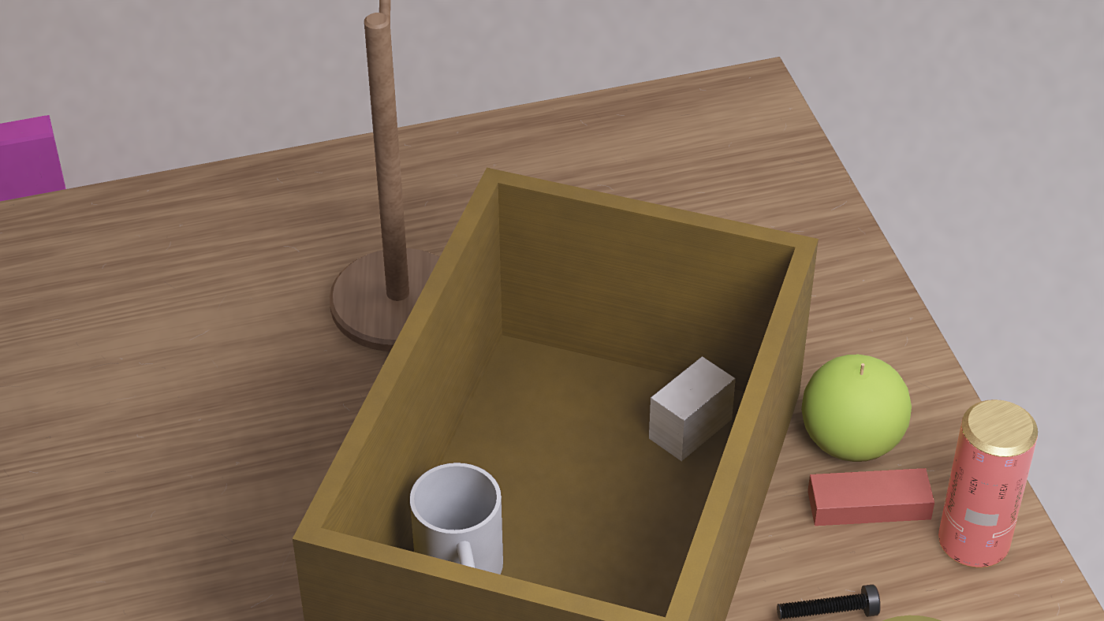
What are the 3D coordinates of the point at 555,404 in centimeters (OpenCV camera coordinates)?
(0.3, 7.5, 164.7)

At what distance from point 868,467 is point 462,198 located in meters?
0.448

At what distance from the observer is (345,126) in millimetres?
3095

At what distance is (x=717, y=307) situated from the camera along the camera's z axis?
1.600 m

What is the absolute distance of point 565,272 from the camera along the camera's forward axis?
1626 mm

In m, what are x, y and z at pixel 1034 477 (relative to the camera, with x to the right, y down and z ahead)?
(0.606, 0.211, 2.612)

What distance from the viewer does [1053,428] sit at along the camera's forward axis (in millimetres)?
2671

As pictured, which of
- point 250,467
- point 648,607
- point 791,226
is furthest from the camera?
point 791,226

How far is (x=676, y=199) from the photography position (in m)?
1.820

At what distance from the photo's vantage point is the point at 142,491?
1589mm

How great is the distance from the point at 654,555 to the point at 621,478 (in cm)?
7.7

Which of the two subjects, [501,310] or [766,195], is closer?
[501,310]

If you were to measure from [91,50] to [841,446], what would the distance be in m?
1.967

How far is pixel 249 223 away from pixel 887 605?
65.1cm

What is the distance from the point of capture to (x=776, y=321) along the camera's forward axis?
1.478m

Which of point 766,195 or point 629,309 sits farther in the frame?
point 766,195

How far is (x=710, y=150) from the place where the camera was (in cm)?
186.6
